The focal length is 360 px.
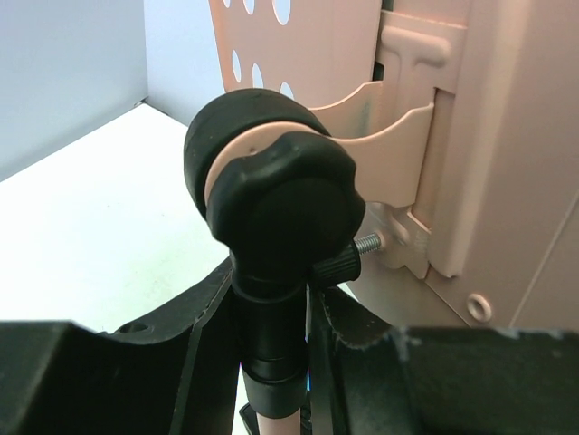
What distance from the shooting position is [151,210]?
63.8cm

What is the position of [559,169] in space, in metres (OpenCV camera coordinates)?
(0.052, -0.010, 0.068)

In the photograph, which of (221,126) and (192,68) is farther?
(192,68)

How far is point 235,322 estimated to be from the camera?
0.360ft

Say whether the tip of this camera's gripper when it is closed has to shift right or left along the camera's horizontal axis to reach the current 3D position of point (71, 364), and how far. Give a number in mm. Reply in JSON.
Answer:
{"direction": "left", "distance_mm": 16}

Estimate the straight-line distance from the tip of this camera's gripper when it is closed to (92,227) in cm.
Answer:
54.1

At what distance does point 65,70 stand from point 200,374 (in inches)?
28.73

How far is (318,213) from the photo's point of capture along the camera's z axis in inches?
3.25

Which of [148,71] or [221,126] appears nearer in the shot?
[221,126]

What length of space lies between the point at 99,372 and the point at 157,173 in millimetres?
706

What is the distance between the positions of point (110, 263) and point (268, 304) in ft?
1.743

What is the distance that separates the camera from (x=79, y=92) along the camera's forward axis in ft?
2.201

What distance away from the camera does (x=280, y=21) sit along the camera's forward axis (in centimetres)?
14.7

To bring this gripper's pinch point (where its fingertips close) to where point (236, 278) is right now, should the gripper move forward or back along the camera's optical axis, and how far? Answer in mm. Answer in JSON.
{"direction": "back", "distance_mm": 50}

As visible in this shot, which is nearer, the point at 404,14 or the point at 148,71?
the point at 404,14

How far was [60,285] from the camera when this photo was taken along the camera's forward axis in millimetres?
515

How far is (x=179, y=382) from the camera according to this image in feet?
0.187

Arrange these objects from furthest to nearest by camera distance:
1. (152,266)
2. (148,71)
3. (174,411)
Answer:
(148,71) > (152,266) > (174,411)

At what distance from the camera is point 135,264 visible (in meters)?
0.565

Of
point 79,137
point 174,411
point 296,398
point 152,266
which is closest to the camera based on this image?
point 174,411

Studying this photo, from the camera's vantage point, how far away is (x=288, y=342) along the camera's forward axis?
0.368 feet

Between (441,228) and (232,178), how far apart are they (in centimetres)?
5.9

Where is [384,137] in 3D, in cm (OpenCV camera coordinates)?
(2.6, -2.2, 9.3)

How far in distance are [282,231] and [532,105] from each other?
57mm

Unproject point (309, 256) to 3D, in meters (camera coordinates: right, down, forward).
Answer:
(0.006, 0.009, 0.089)

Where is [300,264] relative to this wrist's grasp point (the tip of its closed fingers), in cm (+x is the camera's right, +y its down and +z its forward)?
(0.8, -0.6, -5.9)

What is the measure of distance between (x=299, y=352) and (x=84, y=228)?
1.893ft
